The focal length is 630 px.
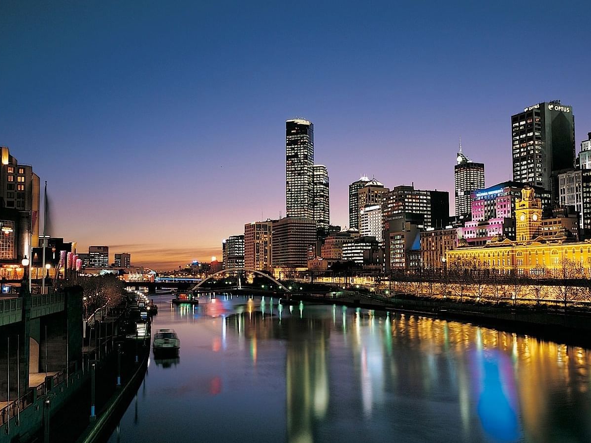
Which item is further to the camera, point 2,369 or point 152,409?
point 152,409

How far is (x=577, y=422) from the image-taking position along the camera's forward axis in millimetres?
38330

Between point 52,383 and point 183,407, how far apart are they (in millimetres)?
12588

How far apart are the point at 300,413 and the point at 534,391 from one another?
18865 millimetres

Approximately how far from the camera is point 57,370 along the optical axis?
39.8 m

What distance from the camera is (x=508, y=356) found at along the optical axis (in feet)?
213

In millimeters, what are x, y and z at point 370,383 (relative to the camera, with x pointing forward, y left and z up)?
(52324, -6289, -13525)

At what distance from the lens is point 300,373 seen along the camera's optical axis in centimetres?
5752

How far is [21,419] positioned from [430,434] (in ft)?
71.6

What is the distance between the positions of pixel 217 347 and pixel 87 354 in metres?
32.3

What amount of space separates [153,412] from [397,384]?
20128 mm

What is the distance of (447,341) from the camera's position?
77.6m

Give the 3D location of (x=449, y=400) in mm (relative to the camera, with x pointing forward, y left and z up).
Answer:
(45038, -11126, -12935)

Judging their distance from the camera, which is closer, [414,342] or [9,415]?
[9,415]

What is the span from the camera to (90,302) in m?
79.1

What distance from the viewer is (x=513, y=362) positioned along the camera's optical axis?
61.0 m

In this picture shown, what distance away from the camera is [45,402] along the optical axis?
28122 millimetres

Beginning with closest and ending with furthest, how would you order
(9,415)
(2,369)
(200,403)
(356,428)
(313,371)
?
(9,415), (2,369), (356,428), (200,403), (313,371)

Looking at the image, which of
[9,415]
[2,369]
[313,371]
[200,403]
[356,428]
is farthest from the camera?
[313,371]

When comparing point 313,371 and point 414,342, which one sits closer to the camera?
point 313,371

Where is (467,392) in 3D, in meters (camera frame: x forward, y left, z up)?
(47.94, -13.26, -13.14)

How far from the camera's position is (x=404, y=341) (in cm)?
7884

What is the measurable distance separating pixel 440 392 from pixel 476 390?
10.4 ft
